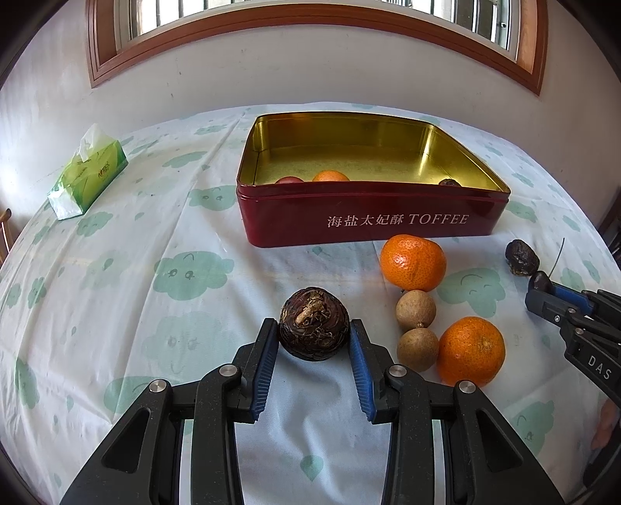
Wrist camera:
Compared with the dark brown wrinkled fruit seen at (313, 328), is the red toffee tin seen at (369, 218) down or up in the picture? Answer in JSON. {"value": "up"}
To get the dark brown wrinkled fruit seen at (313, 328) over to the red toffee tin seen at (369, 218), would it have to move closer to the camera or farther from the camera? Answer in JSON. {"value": "farther"}
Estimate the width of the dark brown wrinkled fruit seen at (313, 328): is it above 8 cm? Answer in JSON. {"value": false}
